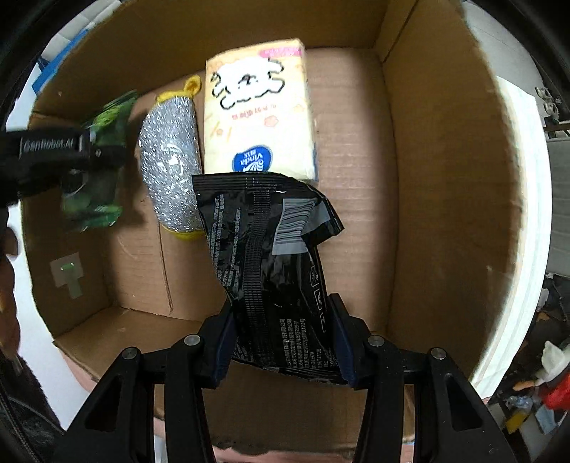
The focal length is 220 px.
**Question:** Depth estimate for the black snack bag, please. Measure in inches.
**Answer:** Approximately 3.6 inches.

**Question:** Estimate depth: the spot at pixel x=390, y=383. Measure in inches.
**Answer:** Approximately 1.9 inches.

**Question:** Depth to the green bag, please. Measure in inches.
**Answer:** Approximately 4.4 inches.

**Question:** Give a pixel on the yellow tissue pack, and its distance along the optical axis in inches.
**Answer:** x=257, y=110, 4.1 inches

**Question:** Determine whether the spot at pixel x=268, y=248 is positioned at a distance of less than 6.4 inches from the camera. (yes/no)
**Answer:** Yes.

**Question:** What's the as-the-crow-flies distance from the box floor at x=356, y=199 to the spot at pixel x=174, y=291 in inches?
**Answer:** Approximately 6.1 inches.

